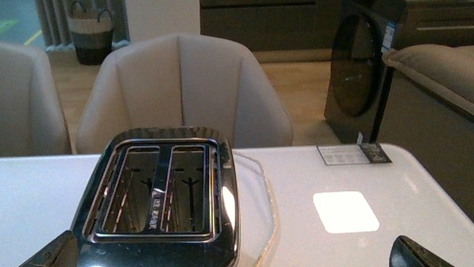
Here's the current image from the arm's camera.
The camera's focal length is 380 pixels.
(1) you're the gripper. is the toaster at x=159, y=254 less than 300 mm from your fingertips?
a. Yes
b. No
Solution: a
